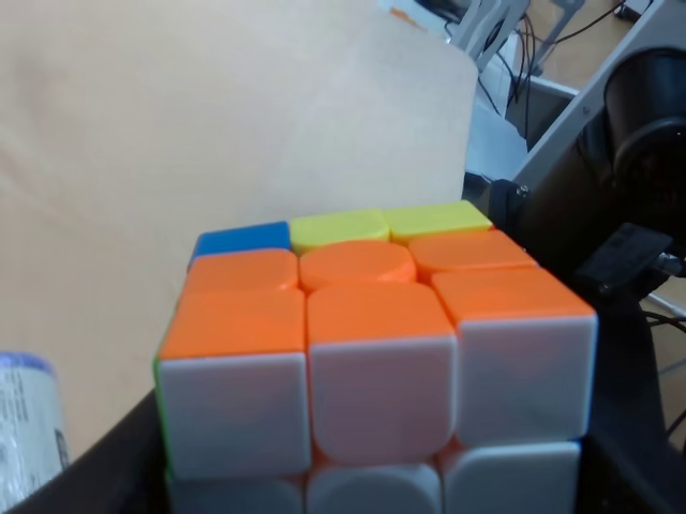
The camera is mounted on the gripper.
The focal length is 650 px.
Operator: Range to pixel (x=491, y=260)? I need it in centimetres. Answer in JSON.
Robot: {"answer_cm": 9.4}
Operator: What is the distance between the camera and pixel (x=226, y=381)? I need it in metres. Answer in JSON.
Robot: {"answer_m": 0.075}
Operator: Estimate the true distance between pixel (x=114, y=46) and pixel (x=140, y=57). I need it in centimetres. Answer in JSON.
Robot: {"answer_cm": 2.0}
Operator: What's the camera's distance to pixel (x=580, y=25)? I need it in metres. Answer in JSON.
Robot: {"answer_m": 2.366}
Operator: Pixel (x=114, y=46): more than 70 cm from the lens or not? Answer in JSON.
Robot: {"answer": false}
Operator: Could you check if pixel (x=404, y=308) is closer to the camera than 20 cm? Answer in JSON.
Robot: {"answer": true}
